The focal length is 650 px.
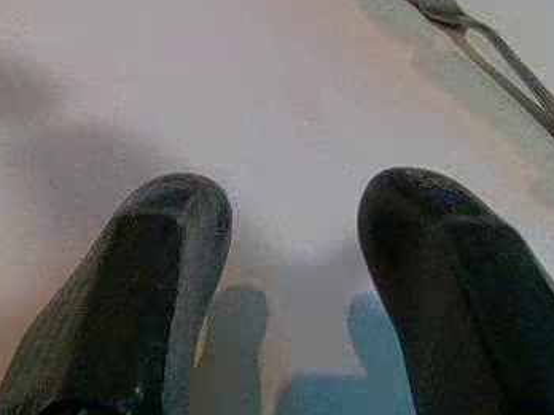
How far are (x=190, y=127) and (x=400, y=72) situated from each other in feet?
0.280

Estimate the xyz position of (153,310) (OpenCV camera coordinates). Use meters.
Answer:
(-0.012, 0.010, 0.066)

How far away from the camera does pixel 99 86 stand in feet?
0.590

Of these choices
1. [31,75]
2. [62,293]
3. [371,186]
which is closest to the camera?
[62,293]

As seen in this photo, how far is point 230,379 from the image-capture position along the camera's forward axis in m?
0.120

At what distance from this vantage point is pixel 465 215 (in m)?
0.082

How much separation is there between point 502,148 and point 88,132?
12.4cm

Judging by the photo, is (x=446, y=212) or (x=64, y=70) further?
(x=64, y=70)

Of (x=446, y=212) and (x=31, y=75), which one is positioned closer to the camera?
(x=446, y=212)

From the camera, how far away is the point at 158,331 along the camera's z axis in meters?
0.064

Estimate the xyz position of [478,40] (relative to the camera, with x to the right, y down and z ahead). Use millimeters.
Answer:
(77, -64, 247)

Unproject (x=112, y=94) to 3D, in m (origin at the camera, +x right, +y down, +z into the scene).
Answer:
(-0.046, -0.032, 0.179)

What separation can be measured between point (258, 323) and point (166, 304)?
0.063 metres

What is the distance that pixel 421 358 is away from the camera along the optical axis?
8.4 cm

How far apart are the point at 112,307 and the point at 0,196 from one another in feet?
0.301

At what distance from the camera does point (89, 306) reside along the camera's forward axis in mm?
66

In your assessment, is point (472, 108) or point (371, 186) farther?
point (472, 108)

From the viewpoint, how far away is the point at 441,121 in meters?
0.207

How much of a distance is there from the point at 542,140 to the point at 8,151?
160 mm

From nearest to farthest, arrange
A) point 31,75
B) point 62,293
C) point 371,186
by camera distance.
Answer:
point 62,293
point 371,186
point 31,75

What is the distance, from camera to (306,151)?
0.180 metres

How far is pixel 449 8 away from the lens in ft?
0.831
